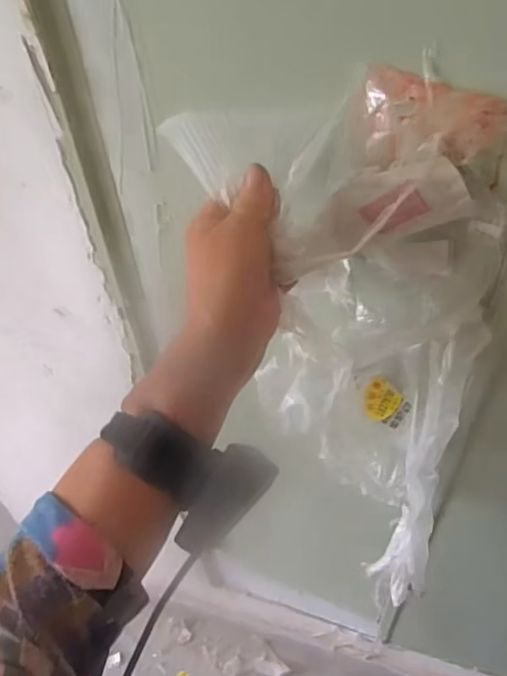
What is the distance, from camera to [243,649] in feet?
4.247

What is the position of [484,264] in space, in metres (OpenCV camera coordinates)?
(0.166, -0.053, 0.414)

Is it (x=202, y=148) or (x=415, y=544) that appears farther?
(x=415, y=544)

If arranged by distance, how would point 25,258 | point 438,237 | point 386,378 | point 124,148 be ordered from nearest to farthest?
1. point 438,237
2. point 124,148
3. point 386,378
4. point 25,258

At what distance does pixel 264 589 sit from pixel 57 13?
0.996 meters

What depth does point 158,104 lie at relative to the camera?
1.437 feet

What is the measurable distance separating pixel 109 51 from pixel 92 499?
30.7cm

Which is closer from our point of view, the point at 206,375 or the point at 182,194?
the point at 206,375

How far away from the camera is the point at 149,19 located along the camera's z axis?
15.71 inches

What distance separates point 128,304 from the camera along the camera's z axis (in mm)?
617

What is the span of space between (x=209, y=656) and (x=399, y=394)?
3.436 feet

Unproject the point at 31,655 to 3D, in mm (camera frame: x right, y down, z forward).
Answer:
(-113, 161, 289)

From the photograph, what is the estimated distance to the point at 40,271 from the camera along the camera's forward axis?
0.622 meters

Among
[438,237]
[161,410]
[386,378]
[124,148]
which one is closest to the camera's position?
[161,410]

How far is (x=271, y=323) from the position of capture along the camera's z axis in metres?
0.371

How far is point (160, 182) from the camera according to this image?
1.606ft

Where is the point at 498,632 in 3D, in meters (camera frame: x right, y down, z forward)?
(0.401, 0.481, 0.908)

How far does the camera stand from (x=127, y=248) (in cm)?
56.5

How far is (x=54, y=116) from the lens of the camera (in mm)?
470

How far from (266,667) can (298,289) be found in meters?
1.090

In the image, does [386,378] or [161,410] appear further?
[386,378]

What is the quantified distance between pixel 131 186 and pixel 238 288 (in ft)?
0.682

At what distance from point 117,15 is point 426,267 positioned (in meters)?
0.274
